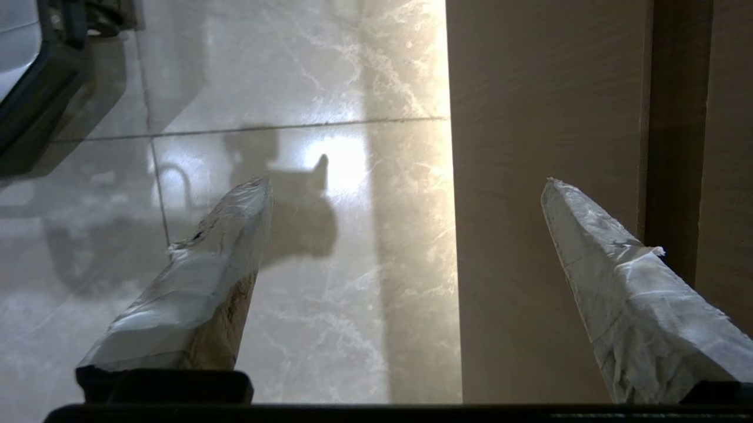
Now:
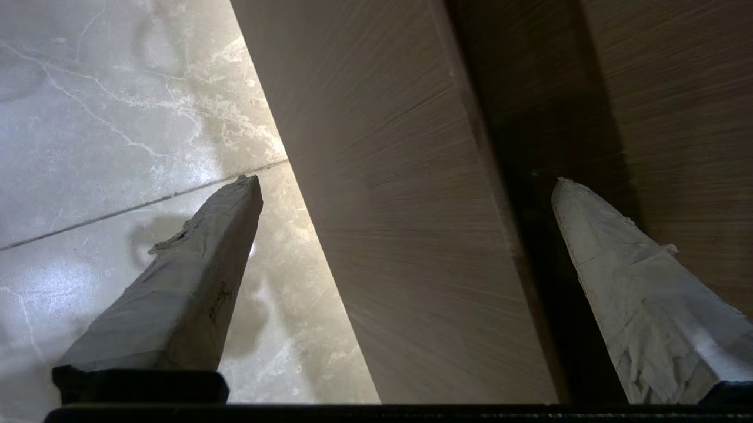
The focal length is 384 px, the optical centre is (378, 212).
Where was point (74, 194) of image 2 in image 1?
[257, 105]
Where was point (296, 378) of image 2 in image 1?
[373, 297]
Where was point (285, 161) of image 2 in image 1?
[417, 119]
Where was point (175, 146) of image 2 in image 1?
[335, 84]
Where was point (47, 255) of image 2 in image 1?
[231, 145]
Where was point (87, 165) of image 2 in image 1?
[271, 84]
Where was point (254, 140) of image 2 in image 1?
[397, 95]
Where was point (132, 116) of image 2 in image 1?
[311, 52]
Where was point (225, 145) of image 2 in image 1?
[373, 93]
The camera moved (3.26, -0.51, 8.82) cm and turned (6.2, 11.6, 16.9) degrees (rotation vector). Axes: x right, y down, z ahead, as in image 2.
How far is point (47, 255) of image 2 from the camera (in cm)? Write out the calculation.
In image 1: (231, 145)
Lens distortion: small
With the camera's turn undone = (231, 145) rotated by (-6.2, -11.6, -16.9) degrees = (127, 244)
Shift in x = 127 - 47 = 80 px
Pixels from centre = 127 - 378 = -251 px
Depth = (focal length · move right - pixels from centre · move ahead) / shift = (384 · 3.26 - (-251) · 8.82) / 80 = (1251.84 - (-2213.82)) / 80 = 3465.66 / 80 = 43.3 cm
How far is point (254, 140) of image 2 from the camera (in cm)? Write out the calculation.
In image 1: (397, 95)
Lens distortion: small
With the camera's turn undone = (397, 95) rotated by (-6.2, -11.6, -16.9) degrees = (292, 148)
Shift in x = 292 - 254 = 38 px
Pixels from centre = 292 - 378 = -86 px
Depth = (focal length · move right - pixels from centre · move ahead) / shift = (384 · 3.26 - (-86) · 8.82) / 38 = (1251.84 - (-758.52)) / 38 = 2010.36 / 38 = 52.9 cm
